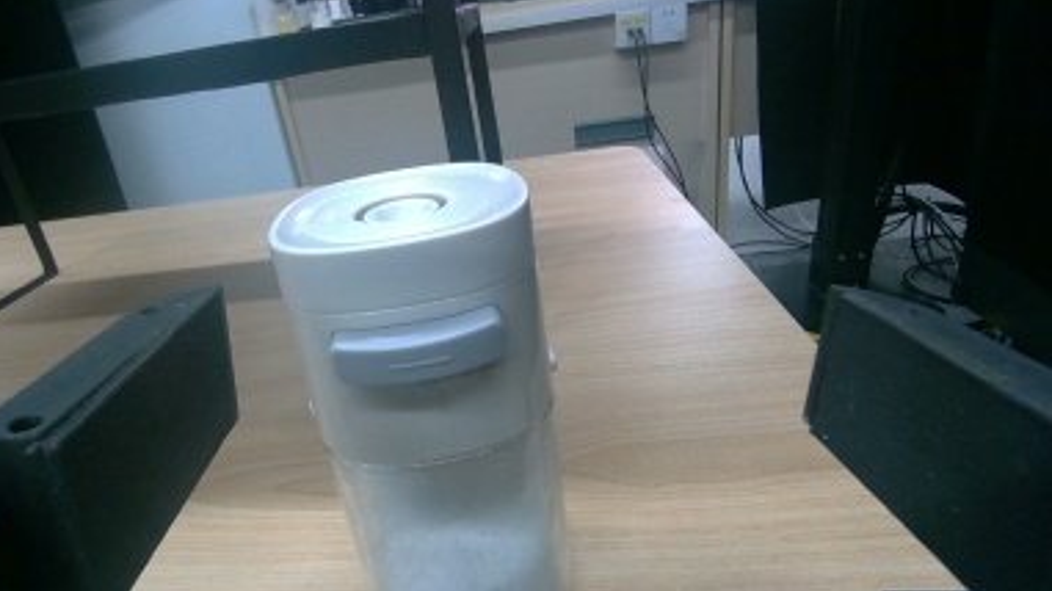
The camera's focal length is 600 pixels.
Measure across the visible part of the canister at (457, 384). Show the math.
Real size ≈ 5.4 cm
Edges: (312, 404), (547, 372)
Size in the image = √((547 − 312)² + (404 − 372)²) = 237 px
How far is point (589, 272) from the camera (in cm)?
38.2
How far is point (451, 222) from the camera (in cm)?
12.3
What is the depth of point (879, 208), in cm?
137.5
